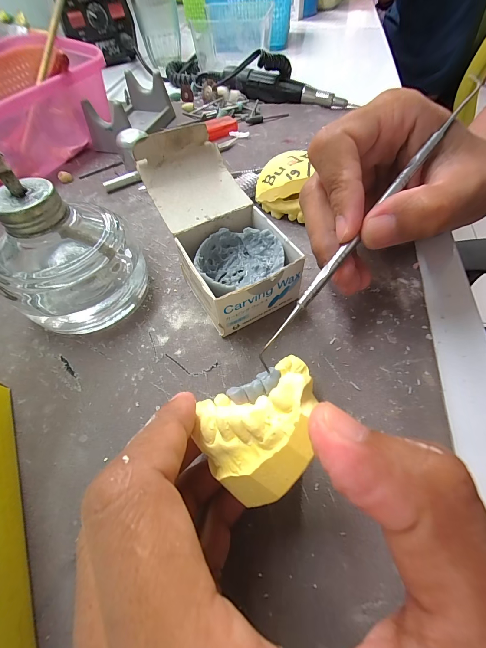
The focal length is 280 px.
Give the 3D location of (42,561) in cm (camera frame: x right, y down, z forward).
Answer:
(-7.9, 9.3, 10.8)

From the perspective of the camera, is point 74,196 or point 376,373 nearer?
point 376,373

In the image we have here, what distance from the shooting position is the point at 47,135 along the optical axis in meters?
0.291

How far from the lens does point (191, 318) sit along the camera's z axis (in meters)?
0.167

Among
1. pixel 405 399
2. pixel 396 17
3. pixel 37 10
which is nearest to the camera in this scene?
pixel 405 399

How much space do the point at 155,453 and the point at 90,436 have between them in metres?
0.090

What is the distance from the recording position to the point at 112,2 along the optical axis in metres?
0.400

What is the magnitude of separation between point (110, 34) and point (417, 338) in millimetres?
601

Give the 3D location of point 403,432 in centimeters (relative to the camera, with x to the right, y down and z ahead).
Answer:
(7.4, 5.0, 12.6)

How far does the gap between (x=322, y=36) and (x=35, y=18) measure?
1.719 feet

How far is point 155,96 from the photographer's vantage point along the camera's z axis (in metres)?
0.310

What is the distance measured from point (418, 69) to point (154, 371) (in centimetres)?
134.4

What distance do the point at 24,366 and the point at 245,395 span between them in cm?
12.9

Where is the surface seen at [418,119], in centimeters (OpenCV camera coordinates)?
(7.9, -9.2, 12.4)

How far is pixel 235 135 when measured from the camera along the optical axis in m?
0.287

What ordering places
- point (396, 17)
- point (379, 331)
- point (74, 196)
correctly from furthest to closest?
1. point (396, 17)
2. point (74, 196)
3. point (379, 331)

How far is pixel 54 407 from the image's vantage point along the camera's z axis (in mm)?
141

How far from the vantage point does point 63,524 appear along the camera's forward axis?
0.374 feet

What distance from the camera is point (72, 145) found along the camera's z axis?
0.281m

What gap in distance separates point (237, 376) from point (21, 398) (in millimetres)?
114

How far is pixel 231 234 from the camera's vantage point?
17.0 cm

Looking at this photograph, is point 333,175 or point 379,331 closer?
point 333,175
